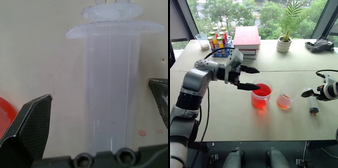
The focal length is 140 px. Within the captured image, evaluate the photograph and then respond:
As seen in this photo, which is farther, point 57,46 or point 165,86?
point 57,46

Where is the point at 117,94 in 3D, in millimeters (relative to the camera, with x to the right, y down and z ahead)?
(21, 7, 87)

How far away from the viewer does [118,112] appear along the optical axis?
0.091m

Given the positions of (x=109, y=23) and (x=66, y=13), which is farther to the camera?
(x=66, y=13)

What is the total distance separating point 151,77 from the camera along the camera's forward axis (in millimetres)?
101

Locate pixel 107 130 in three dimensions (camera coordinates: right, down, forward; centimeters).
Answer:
(1.7, 3.3, 9.6)

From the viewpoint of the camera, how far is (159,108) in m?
0.085

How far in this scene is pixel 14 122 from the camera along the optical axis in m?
0.068

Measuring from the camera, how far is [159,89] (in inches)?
3.27

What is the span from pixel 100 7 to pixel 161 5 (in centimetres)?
4.4

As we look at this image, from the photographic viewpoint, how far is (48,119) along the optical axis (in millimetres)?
94

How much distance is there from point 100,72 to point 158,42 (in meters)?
0.049

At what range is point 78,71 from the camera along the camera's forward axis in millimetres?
116

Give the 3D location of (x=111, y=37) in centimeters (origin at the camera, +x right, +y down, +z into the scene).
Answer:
(1.6, -2.7, 7.8)

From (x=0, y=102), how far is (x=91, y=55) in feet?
0.355

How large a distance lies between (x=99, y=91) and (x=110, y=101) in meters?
0.010

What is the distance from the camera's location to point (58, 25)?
11.4cm

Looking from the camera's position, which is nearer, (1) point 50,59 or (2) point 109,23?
(2) point 109,23

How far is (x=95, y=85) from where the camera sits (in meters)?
0.089
